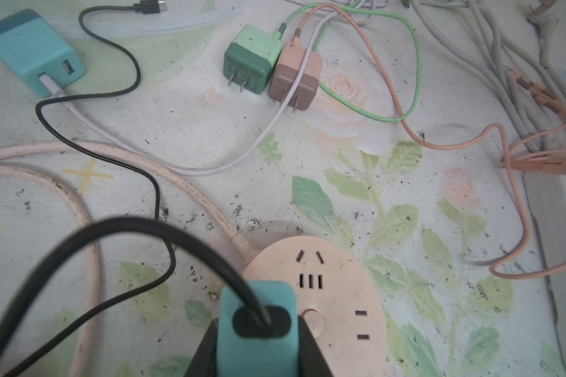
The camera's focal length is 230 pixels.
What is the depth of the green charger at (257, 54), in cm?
19.7
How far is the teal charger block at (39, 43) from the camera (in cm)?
16.0
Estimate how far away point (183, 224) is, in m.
0.17
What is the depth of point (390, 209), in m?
0.21
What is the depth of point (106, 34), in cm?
21.2
